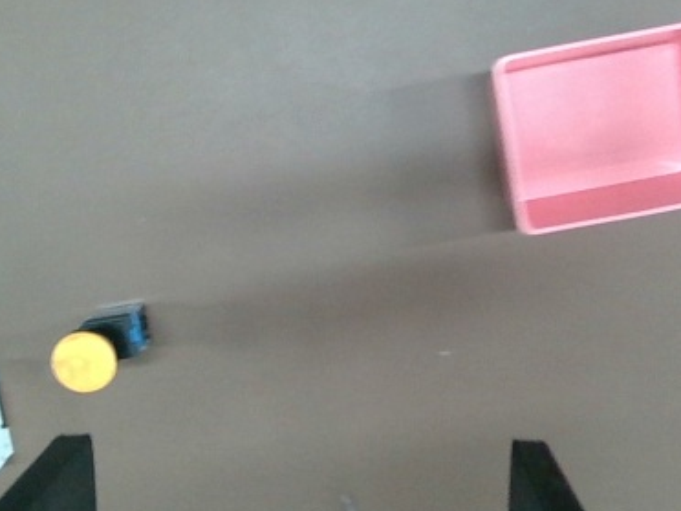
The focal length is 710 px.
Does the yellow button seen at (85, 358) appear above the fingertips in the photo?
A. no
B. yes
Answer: B
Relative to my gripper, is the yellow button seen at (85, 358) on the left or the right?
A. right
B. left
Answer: B
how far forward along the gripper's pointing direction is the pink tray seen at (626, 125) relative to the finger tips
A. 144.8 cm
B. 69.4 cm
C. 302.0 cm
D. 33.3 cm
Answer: D
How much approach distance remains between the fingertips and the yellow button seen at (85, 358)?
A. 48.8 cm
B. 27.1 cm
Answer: B
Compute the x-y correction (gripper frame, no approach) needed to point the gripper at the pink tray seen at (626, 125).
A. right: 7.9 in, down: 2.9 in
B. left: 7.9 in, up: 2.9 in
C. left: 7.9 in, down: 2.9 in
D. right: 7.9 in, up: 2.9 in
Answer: D
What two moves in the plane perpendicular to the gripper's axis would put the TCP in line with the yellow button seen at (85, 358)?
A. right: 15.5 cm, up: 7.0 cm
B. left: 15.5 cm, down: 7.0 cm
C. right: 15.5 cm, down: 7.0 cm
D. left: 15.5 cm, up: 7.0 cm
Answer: B
